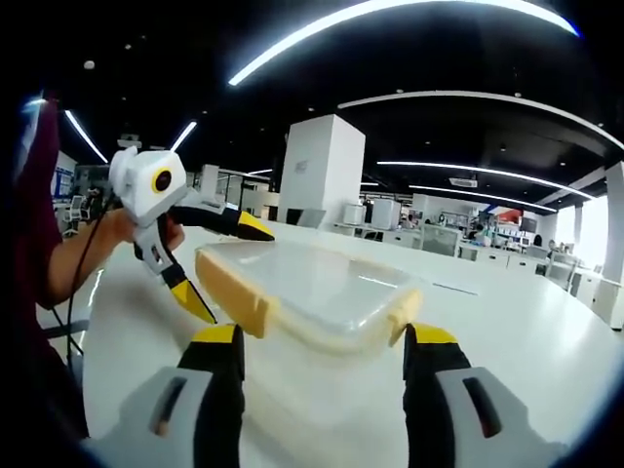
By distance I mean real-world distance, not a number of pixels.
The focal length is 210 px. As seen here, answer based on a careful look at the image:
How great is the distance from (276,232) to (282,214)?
2.937m

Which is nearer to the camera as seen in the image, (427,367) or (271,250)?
(427,367)

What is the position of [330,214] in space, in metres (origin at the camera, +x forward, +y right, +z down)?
(3.389, 0.099, -0.385)

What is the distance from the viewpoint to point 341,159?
3434 millimetres

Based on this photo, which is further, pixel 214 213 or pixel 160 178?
pixel 214 213

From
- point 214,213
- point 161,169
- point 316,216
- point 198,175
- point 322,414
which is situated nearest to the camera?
point 322,414

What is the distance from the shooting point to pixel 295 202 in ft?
11.912

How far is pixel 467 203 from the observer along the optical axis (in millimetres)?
5280

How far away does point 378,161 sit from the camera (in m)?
5.047

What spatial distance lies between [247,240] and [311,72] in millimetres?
3055

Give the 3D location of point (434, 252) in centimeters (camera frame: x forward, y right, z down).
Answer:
(203.1, 120.5, 16.0)

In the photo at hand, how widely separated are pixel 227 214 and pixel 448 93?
3.038 meters

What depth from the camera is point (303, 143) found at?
354.5cm

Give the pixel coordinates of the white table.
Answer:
(507,331)

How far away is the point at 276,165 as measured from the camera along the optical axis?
4238mm

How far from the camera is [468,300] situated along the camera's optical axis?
0.335 metres

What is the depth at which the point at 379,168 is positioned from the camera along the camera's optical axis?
211.51 inches

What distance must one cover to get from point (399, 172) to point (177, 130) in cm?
611.7
